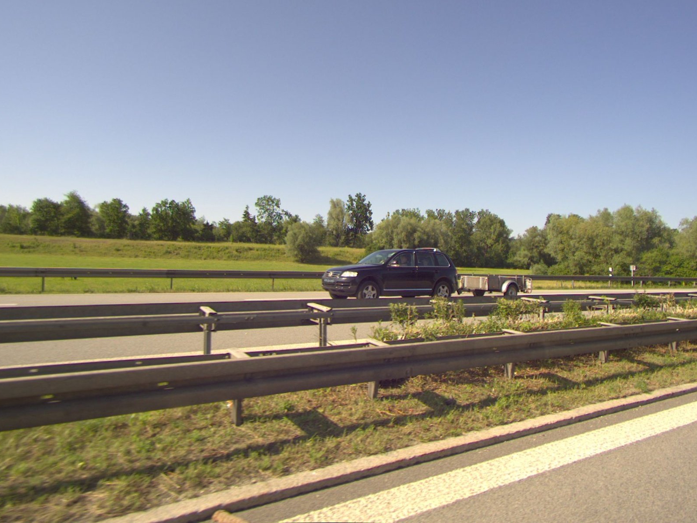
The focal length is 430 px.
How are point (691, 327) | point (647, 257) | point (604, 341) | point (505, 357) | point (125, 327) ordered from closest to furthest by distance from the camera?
point (125, 327)
point (505, 357)
point (604, 341)
point (691, 327)
point (647, 257)

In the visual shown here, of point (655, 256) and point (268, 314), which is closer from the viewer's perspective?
point (268, 314)

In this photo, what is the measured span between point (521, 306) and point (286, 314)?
3.73 m

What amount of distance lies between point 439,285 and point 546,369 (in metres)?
8.45

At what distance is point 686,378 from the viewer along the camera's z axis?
5.67m

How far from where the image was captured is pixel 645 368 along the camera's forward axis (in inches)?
229

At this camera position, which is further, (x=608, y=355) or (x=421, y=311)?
(x=608, y=355)

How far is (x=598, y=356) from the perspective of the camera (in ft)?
20.4

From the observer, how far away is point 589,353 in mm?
6290

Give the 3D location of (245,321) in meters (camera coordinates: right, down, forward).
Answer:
(-1.18, 0.66, 4.88)

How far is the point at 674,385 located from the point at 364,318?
12.7ft

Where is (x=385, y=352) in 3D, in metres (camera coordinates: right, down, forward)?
(0.32, 0.77, 3.79)

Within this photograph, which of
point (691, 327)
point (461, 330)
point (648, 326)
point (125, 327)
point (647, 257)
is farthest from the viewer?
point (647, 257)

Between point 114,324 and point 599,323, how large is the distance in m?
6.13

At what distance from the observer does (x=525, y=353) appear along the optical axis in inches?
189

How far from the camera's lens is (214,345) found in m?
5.92

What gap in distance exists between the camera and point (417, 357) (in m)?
4.06

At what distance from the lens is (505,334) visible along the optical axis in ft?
15.2

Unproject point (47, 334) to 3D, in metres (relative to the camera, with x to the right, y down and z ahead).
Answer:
(-2.78, 0.65, 3.86)

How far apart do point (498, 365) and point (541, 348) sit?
649 millimetres

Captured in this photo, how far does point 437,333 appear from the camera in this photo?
4.83m

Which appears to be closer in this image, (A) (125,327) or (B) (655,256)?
(A) (125,327)

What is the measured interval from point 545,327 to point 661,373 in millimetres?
1613
